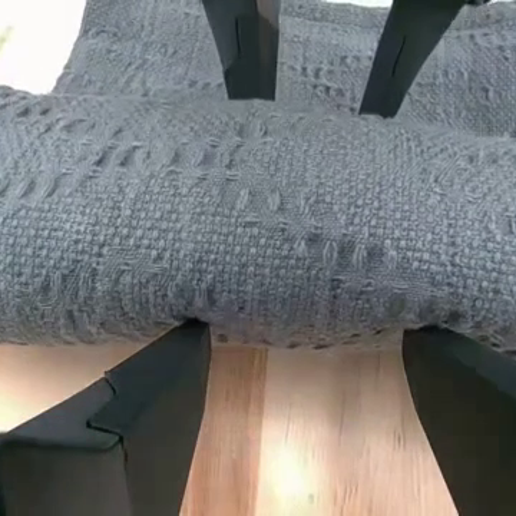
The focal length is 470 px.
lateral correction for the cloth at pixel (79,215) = left
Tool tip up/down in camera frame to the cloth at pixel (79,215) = up
